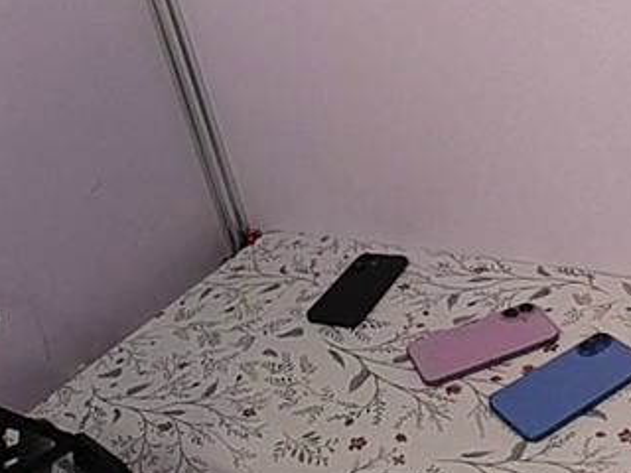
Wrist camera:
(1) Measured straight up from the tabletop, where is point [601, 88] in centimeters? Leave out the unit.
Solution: 21.2
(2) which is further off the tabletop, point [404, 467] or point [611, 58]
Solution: point [611, 58]
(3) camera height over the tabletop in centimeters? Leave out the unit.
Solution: 41.2
